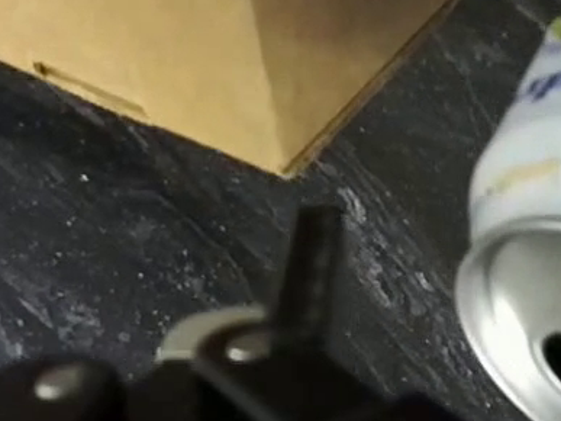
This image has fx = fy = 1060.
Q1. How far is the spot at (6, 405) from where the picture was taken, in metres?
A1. 0.109 metres

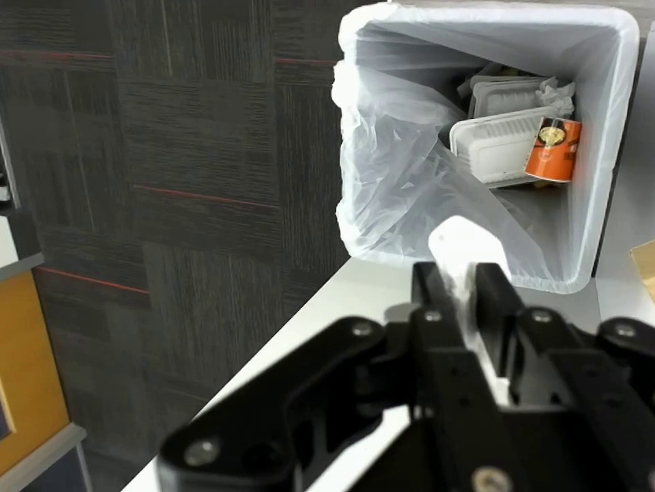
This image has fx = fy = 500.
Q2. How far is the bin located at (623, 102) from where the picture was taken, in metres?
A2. 0.589 metres

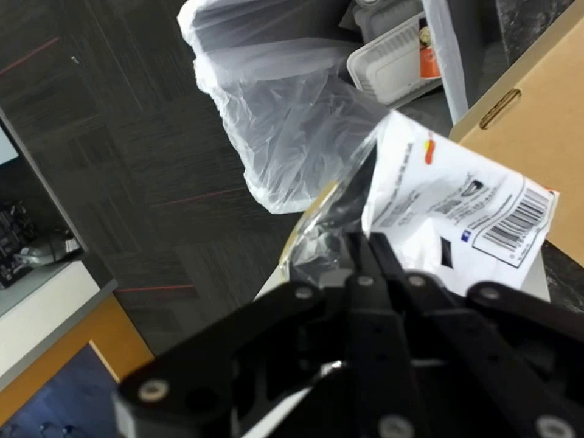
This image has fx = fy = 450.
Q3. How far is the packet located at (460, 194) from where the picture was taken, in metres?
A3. 0.172 metres

